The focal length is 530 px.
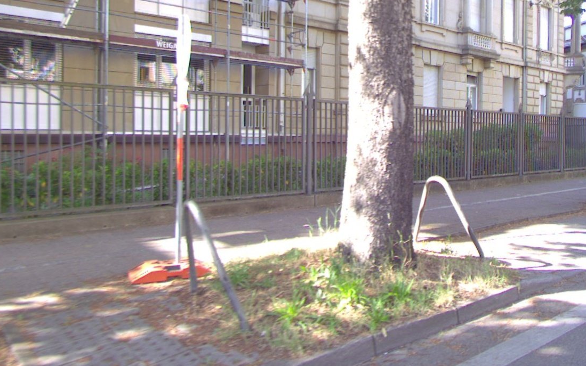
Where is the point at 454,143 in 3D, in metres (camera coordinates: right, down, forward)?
(3.95, -0.91, 12.57)

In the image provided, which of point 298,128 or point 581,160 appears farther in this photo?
point 581,160

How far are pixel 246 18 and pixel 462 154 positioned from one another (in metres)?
7.01

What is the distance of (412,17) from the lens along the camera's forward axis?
471 cm

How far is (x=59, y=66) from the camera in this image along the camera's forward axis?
1288cm

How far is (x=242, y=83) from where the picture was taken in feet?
54.3

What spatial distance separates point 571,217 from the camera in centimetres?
935

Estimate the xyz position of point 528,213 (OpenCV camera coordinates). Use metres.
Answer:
(4.20, 0.54, 9.10)

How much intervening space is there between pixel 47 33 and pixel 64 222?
5.85m

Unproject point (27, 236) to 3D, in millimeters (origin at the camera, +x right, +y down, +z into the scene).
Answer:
(-3265, 617, 7101)

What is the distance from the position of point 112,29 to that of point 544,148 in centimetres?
1243

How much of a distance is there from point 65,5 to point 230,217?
742cm

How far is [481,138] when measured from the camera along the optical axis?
14.9 metres

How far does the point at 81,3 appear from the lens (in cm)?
1293

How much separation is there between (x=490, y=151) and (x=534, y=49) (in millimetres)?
14232

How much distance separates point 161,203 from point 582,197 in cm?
898

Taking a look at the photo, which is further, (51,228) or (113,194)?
(113,194)

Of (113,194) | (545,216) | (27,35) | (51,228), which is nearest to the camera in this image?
(51,228)

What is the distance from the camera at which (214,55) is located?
14.1 meters

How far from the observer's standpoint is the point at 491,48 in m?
22.3

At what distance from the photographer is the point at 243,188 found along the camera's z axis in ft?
31.8

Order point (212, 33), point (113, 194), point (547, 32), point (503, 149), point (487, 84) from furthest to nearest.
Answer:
point (547, 32) > point (487, 84) > point (503, 149) > point (212, 33) > point (113, 194)

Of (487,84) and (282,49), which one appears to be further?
(487,84)
